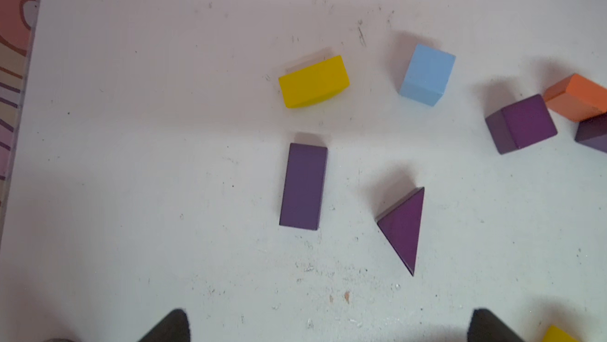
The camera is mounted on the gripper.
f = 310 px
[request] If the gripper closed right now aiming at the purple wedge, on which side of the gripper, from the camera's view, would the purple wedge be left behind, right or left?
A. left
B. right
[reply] B. right
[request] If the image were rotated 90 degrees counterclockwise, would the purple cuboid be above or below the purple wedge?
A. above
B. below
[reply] B. below
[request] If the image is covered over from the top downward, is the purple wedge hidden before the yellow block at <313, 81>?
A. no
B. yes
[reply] A. no
